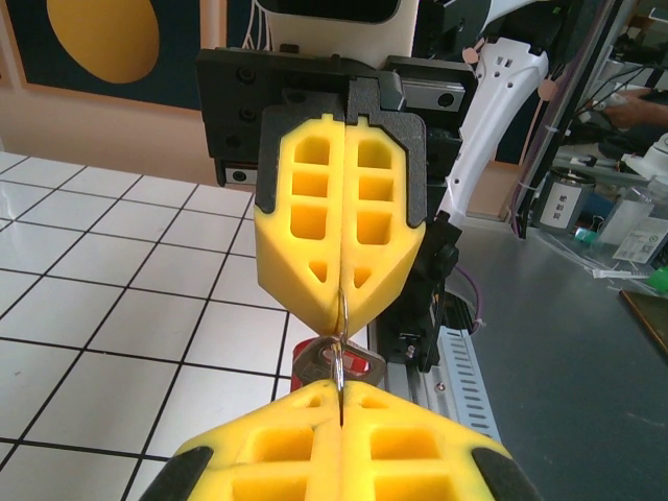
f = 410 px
Give me the depth of the surface at [160, 273].
roughly 53.2 centimeters

Tell me how far into the scene the surface at [508, 191] sits, measured from the camera.
roughly 79.9 centimeters

closer to camera: the surface at [130, 355] or the surface at [256, 307]?
the surface at [130, 355]

Check: the surface at [239, 75] nearer than 5.9 centimeters to camera? Yes or no?
no

what depth is the surface at [154, 329] at
roughly 45.6 centimeters

Along the viewing direction, how far away is the surface at [377, 17]?
roughly 13.3 centimeters

How far from the surface at [160, 273] is the surface at [377, 17]?
roughly 47.5 centimeters

